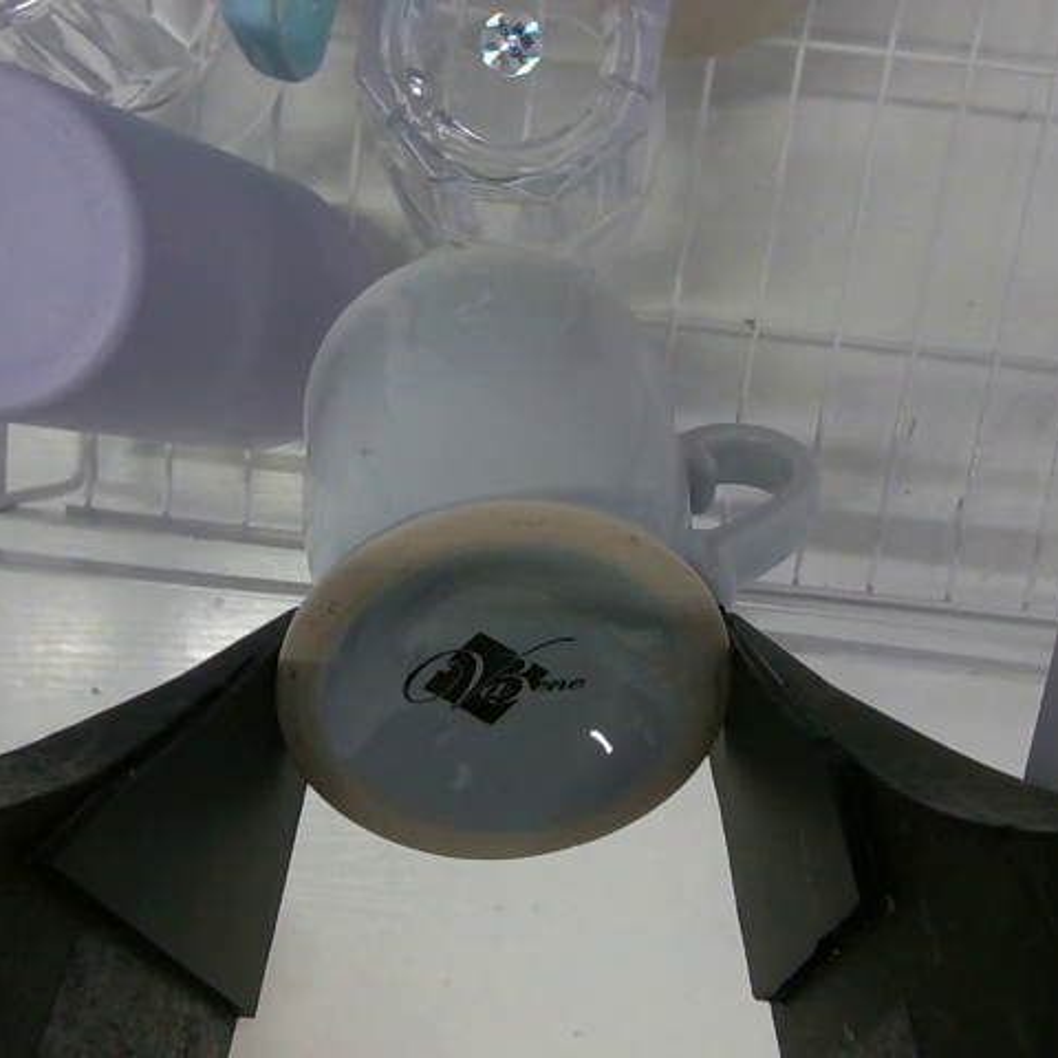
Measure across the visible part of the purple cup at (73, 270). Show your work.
Real size ≈ 5.8 cm
Endpoints: (13, 419), (136, 116)
Size in pixels = √((136 - 13)² + (419 - 116)²) = 327 px
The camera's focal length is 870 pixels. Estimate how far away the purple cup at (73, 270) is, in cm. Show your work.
Depth = focal length · real size / size in pixels = 870 · 5.8 / 327 = 15.4 cm
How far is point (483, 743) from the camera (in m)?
0.123
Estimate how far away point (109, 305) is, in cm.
14.6
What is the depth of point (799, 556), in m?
0.328
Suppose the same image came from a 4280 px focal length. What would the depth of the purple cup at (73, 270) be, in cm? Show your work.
Depth = focal length · real size / size in pixels = 4280 · 5.8 / 327 = 75.9 cm
